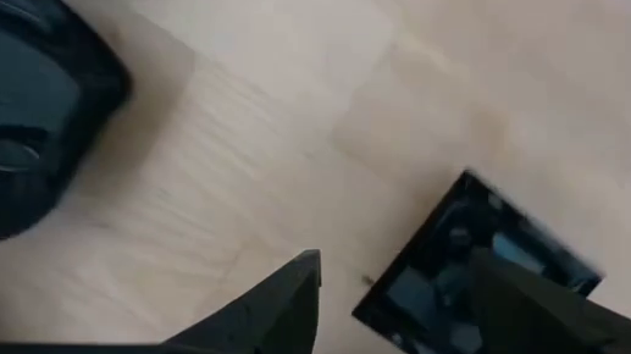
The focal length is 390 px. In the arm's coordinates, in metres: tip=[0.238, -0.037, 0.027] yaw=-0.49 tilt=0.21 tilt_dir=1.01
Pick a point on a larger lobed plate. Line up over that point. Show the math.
Larger lobed plate: pixel (22, 109)
Spot straight below the gripper: (380, 231)
Error right in the image ~ -0.100 m
Error up in the image ~ 0.042 m
Image right, in the arm's axes = (cos(yaw), sin(yaw)) = (cos(-0.49), sin(-0.49)) = (0.882, -0.471)
Image up, in the arm's axes = (-sin(yaw), cos(yaw)) = (0.471, 0.882)
Move = error right * image right + error up * image up = -0.100 * (0.882, -0.471) + 0.042 * (0.471, 0.882) = (-0.068, 0.084) m
Goal = tip + move = (0.238, -0.037) + (-0.068, 0.084) = (0.170, 0.047) m
Length of the move = sqrt((-0.068)**2 + 0.084**2) = 0.108 m
Lined up before the move (within 0.02 m)? 0.108 >= 0.02, so no
